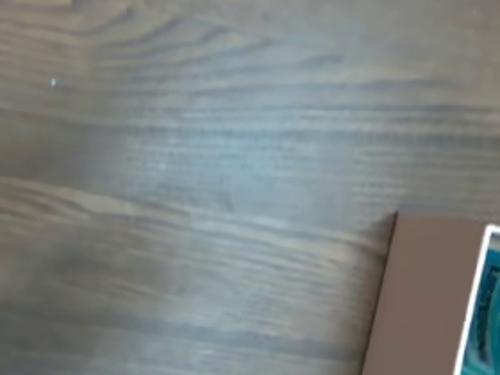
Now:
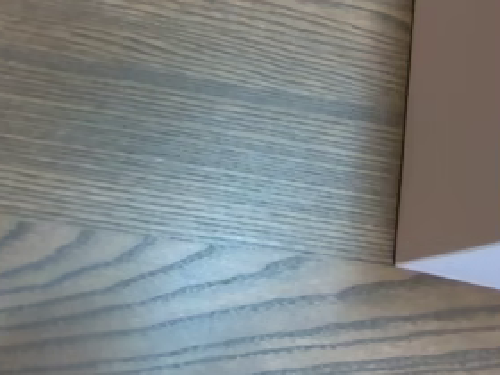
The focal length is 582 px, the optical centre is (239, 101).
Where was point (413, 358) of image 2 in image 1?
out of view
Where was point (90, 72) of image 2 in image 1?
[79, 321]
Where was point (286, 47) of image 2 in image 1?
[262, 286]
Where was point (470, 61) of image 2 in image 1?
[419, 373]
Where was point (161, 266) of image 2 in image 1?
out of view
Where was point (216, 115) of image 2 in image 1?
[191, 359]
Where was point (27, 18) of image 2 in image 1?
[22, 268]
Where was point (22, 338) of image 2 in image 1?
out of view
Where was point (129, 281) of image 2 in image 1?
out of view
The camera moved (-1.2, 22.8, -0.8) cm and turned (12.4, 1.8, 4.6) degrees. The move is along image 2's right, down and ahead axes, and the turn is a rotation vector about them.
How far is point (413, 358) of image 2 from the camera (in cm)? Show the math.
Match in image 1: out of view, so can't triangulate
Depth by eye ≈ 29.9 cm
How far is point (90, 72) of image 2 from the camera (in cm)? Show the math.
Match in image 1: (79, 321)
Lens distortion: small
With the camera's turn undone = (79, 321) rotated by (-12.4, -1.8, -4.6) degrees = (65, 499)
Parallax in y = 499 − 72 = 427 px
Pixels from centre = 499 − 101 = 398 px
Depth = (focal length × move down − pixels from centre × move ahead) / parallax = (582 × 22.8 − 398 × (-0.8)) / 427 = (13269.6 − (-318.4)) / 427 = 13588 / 427 = 31.8 cm
